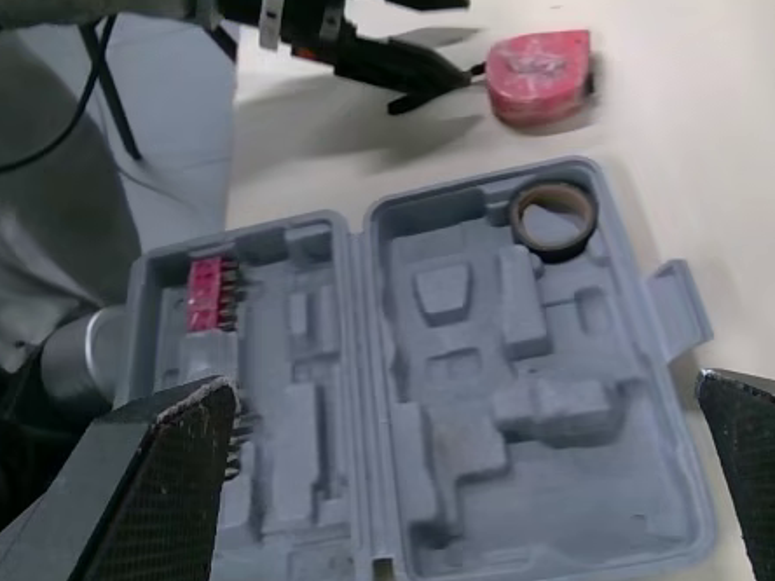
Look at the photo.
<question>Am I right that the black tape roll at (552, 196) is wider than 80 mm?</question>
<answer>no</answer>
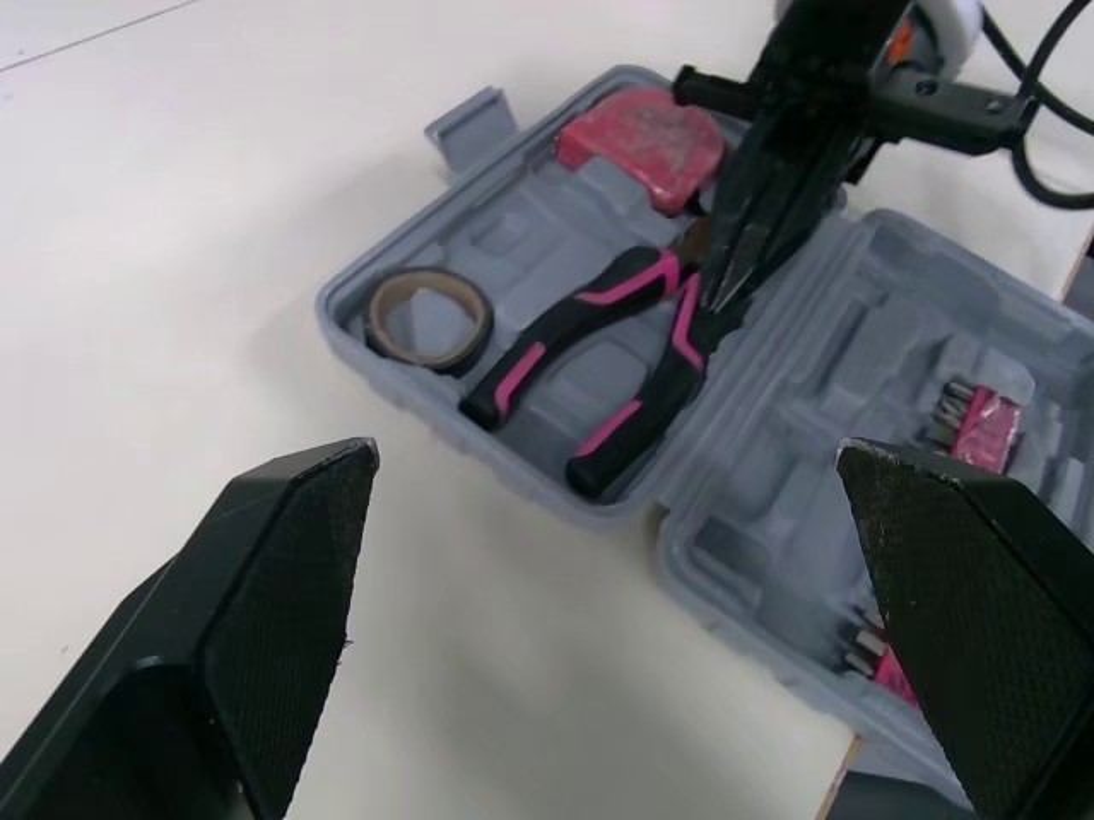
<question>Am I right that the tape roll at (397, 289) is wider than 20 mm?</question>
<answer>yes</answer>
